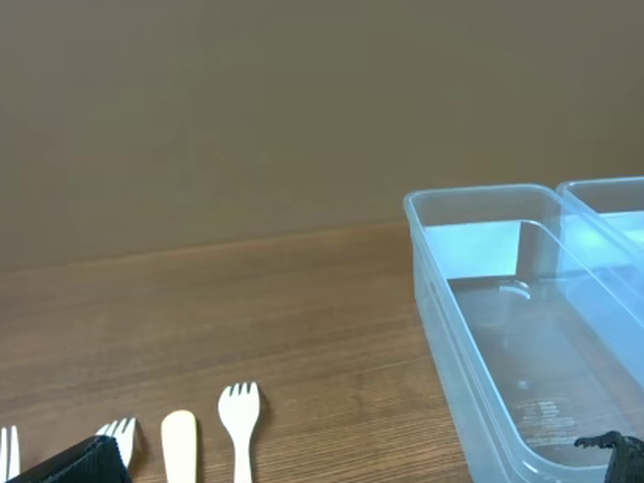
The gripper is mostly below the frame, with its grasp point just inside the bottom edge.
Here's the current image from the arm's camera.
**Does the container located at (x=569, y=365) lie left or right of the jaws?**
right

**How deep is the container located at (x=569, y=365) relative to the fingertips, in the gripper's pointing direction?**
9.7 in

